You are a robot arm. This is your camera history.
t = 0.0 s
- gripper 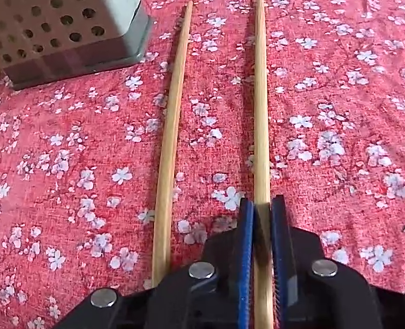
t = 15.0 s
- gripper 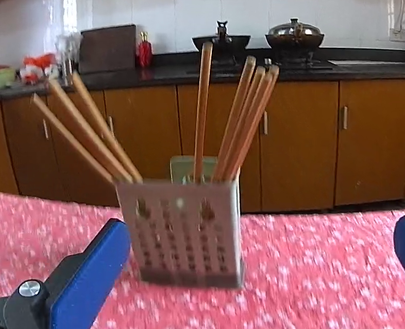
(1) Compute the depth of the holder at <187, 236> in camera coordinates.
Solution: 13 in
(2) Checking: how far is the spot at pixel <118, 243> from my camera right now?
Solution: 4 in
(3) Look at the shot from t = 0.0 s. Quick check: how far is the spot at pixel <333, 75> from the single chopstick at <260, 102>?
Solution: 2 in
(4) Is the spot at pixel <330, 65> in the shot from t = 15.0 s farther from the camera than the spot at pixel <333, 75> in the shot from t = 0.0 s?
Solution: yes
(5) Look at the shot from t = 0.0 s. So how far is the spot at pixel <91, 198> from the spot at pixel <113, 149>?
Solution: 1 in
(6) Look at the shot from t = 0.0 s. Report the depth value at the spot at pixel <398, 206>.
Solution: 4 in
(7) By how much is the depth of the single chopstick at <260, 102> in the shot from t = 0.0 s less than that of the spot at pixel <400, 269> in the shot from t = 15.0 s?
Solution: 7 in
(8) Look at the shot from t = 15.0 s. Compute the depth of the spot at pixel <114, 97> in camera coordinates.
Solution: 58 in
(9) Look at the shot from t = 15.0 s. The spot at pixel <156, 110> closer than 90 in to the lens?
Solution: yes
